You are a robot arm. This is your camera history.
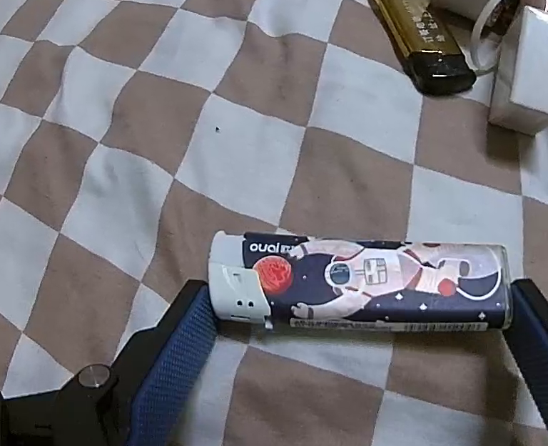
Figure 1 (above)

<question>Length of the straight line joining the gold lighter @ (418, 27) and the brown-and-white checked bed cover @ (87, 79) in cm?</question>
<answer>It comes to 14.3 centimetres.</answer>
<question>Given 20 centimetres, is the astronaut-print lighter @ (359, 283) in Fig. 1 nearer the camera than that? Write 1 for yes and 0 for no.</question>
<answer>1</answer>
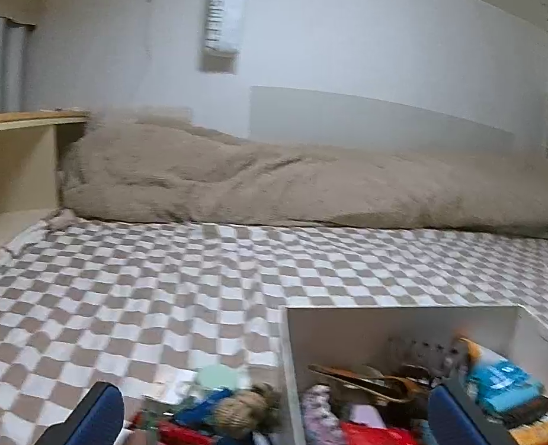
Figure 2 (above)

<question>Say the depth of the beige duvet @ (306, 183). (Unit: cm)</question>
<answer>I'd estimate 105.7 centimetres.</answer>
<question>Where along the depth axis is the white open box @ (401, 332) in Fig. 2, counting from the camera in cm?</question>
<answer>I'd estimate 36.3 centimetres.</answer>
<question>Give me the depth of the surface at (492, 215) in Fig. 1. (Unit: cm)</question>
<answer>Depth: 13.1 centimetres.</answer>
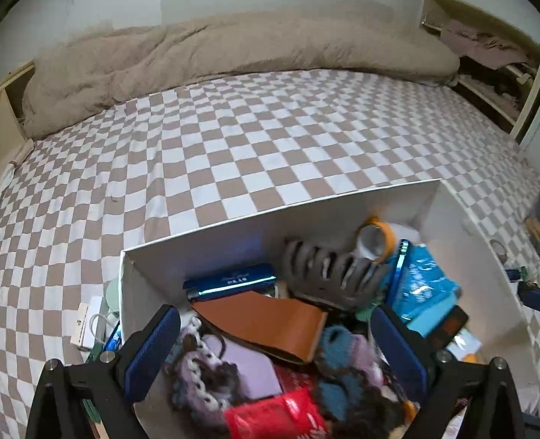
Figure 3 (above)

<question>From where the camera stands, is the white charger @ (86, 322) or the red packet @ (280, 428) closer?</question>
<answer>The red packet, it seems.</answer>
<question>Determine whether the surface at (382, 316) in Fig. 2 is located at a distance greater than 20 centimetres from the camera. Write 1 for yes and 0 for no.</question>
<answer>1</answer>
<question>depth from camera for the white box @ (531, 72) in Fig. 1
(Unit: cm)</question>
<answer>Close to 11.9 centimetres.</answer>
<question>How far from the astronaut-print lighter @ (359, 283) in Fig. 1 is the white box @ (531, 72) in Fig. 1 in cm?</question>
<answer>That's roughly 9.0 centimetres.</answer>
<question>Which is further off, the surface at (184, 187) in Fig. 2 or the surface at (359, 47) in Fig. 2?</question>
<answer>It's the surface at (359, 47) in Fig. 2.</answer>
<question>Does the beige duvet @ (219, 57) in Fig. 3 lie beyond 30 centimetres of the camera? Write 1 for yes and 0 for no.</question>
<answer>1</answer>
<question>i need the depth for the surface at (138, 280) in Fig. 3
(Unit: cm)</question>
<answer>It's 15.1 centimetres away.</answer>
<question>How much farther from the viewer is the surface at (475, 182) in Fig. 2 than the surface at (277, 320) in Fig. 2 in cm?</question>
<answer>That's about 52.1 centimetres.</answer>
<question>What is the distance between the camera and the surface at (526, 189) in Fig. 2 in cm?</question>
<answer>It's about 108.7 centimetres away.</answer>
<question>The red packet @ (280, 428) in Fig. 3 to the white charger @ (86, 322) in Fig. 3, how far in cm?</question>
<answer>Straight line: 23.3 centimetres.</answer>
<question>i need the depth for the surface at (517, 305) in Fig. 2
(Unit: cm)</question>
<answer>36.9 centimetres from the camera.</answer>
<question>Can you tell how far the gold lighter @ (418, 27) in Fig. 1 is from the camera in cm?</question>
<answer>Depth: 15.6 centimetres.</answer>
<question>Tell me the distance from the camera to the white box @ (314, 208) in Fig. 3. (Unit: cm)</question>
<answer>The white box @ (314, 208) in Fig. 3 sits about 17.7 centimetres away.</answer>
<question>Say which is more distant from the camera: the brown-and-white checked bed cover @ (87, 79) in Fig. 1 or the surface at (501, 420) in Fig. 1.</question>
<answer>The brown-and-white checked bed cover @ (87, 79) in Fig. 1, by depth.</answer>
